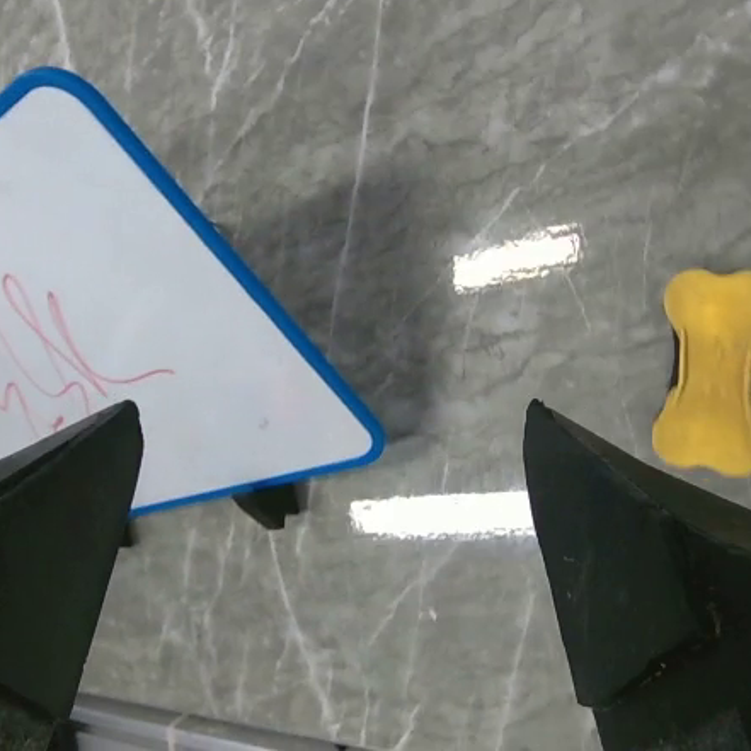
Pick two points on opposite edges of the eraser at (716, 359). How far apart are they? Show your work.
Real size: about 7.0 cm
Opposite edges: (709, 469), (722, 275)
Size in pixels = sqrt((722 - 709)^2 + (469 - 275)^2) = 194 px
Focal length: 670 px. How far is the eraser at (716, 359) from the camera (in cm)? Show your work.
Depth = focal length * real size / size in pixels = 670 * 7.0 / 194 = 24.2 cm
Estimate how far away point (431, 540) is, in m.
0.327
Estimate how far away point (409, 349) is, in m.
0.327
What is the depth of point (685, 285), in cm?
24.4
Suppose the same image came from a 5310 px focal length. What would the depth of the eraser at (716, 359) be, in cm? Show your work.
Depth = focal length * real size / size in pixels = 5310 * 7.0 / 194 = 191.6 cm
